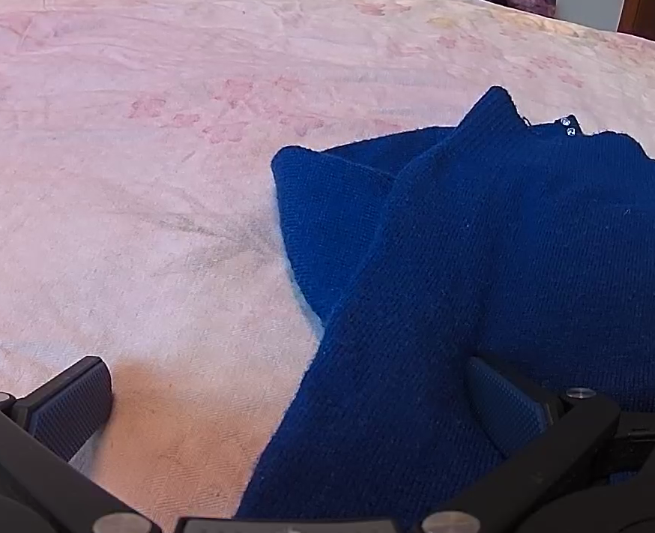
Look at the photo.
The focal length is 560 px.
ok so the point at (476, 41) and the point at (285, 395), which one is further away from the camera in this shot

The point at (476, 41).

I want to know how far the point at (227, 468) is from the camera. (in millimetres)

Roughly 132 millimeters.

Depth of the point at (82, 124) from the viewer (millimetres)?

Roughly 254 millimeters.

